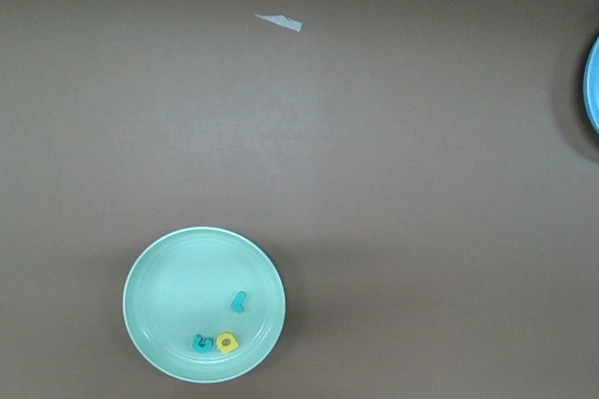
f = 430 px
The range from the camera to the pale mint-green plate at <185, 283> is 54cm.
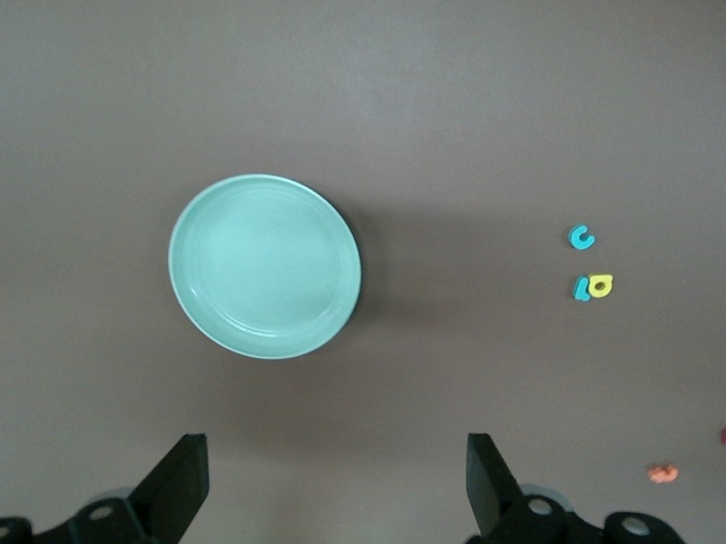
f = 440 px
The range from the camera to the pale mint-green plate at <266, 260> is 47cm.
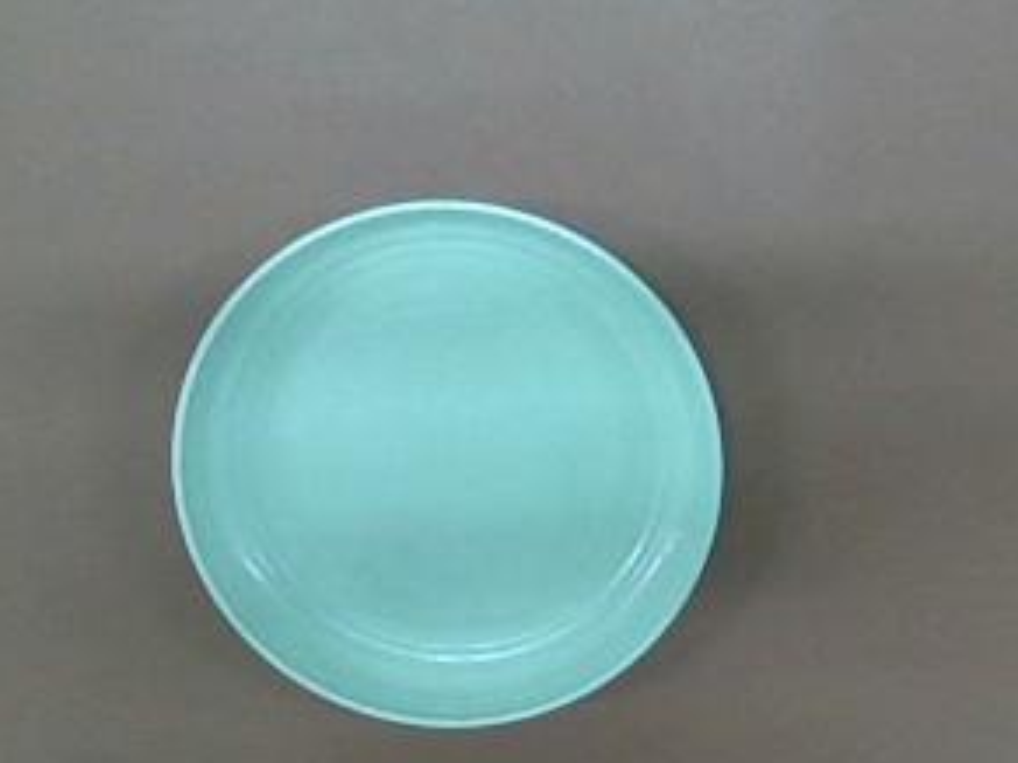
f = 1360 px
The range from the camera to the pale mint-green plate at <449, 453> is 51cm.
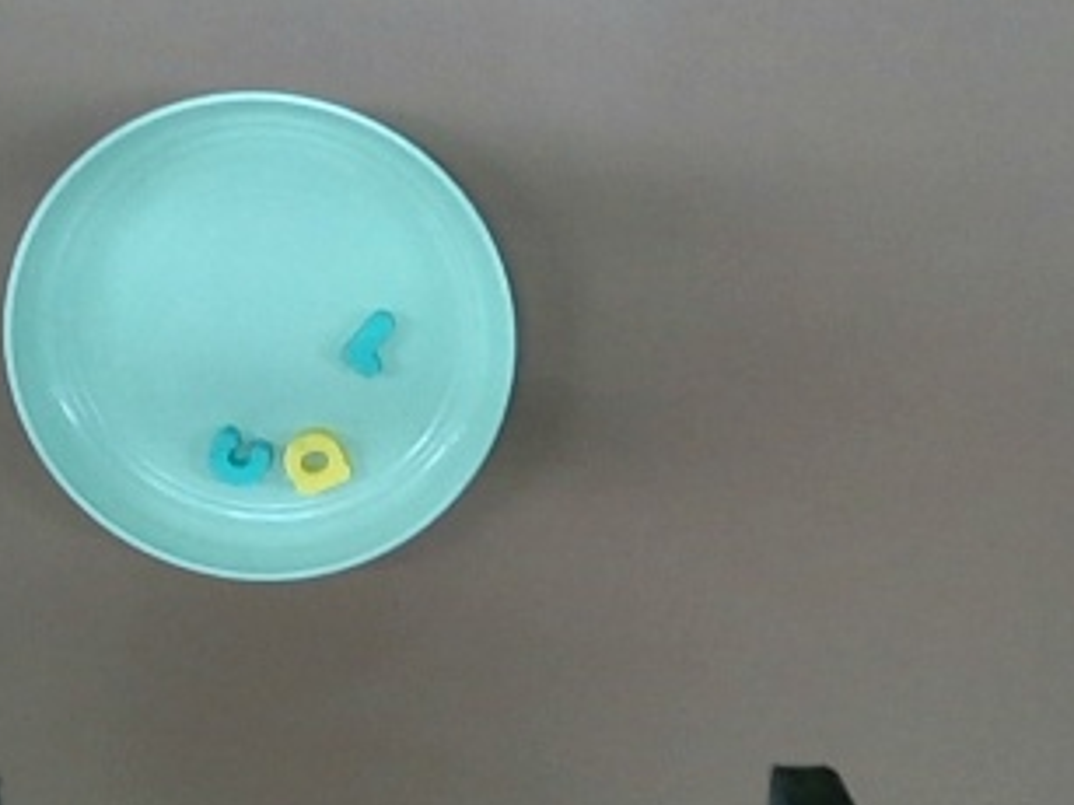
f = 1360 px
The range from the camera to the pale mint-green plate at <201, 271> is 54cm.
